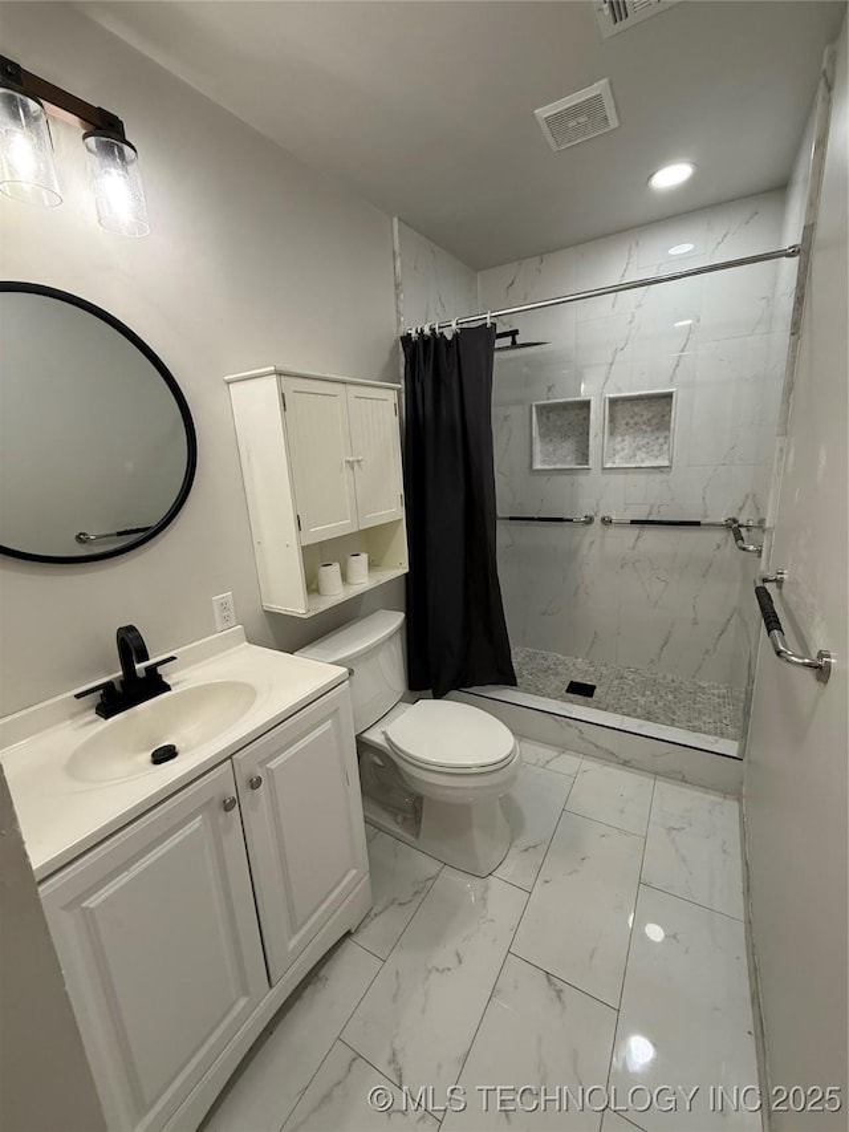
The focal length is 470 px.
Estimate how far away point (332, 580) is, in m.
1.685
